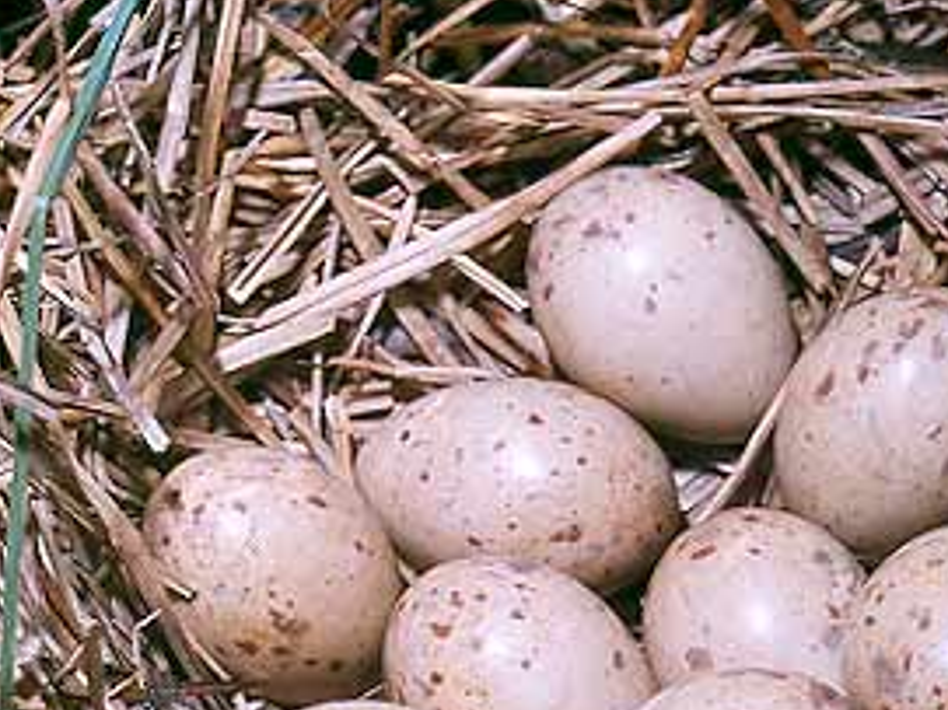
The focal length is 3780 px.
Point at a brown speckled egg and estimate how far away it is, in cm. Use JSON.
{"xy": [522, 480], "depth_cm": 43.0}
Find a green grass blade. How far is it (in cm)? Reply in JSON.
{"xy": [22, 421], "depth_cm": 39.0}
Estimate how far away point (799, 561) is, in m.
0.429
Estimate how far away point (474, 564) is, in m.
0.427
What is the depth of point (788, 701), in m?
0.404
